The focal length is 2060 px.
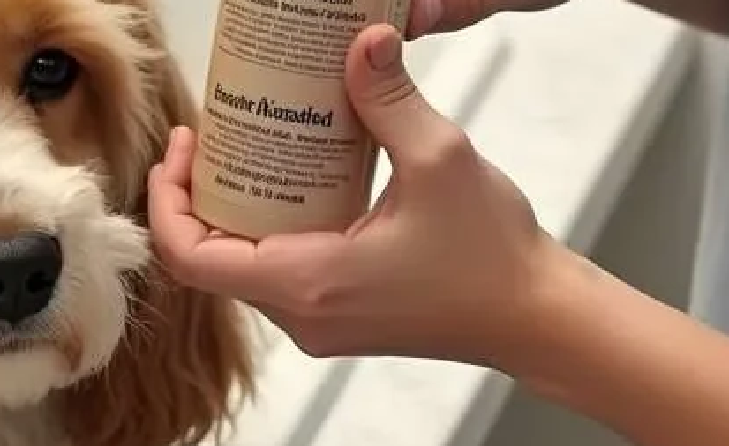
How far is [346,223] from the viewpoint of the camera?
929 mm

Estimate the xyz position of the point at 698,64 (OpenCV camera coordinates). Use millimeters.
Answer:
(304, -145, 1930)

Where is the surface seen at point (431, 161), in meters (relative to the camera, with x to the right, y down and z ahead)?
(0.03, -0.03, 0.88)

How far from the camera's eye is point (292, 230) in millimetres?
920

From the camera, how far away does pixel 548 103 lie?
65.8 inches

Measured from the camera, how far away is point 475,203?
2.93 feet

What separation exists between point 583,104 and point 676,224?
391 millimetres

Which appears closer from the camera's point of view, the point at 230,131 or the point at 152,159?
the point at 230,131

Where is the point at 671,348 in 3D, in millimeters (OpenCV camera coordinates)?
(134, 55, 916)

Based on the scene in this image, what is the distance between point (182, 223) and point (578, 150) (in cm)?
69

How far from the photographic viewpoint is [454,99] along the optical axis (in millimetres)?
1626

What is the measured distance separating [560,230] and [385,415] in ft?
0.86

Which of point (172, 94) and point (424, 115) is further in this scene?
point (172, 94)

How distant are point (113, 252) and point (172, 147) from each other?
0.27ft

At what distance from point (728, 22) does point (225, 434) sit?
429mm

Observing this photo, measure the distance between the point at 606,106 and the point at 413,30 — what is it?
0.63m

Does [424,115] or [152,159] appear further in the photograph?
[152,159]

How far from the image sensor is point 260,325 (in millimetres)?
1369

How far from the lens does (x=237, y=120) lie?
0.92 meters

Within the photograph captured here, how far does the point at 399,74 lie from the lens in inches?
34.7

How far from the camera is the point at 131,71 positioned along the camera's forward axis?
116 centimetres
